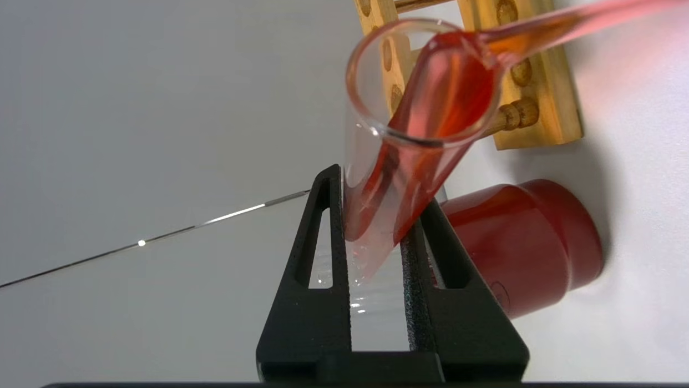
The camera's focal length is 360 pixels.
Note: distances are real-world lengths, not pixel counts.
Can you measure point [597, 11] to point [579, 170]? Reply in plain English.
The segment joining point [597, 11] and point [579, 170] has a length of 8.1 centimetres.

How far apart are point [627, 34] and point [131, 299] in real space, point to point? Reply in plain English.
A straight line from point [627, 34] to point [131, 299] would be 46.6 centimetres long.

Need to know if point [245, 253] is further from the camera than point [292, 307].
yes

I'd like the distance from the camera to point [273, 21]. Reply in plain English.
The camera sees point [273, 21] at a depth of 37.7 centimetres.

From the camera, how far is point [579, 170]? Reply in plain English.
Point [579, 170] is at a depth of 19.9 centimetres.

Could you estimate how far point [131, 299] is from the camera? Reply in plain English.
From the lens, point [131, 299] is about 39.0 centimetres away.

